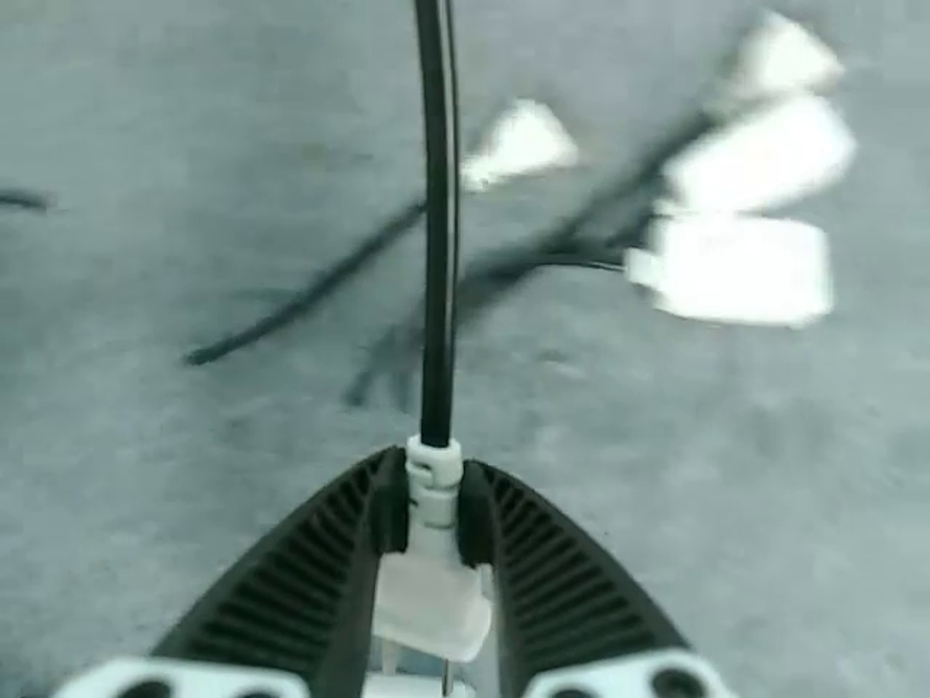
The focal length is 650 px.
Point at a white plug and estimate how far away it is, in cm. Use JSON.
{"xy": [712, 268], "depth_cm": 21.1}
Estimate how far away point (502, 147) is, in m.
0.236
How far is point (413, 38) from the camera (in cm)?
26.0
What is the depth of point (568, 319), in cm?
23.8
